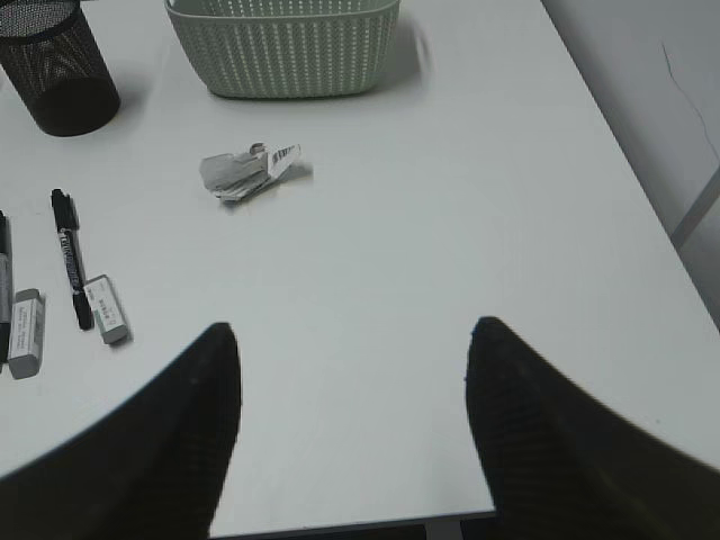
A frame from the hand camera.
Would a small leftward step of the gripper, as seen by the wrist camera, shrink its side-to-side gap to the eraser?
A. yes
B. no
A. yes
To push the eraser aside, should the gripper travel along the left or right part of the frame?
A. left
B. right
A. left
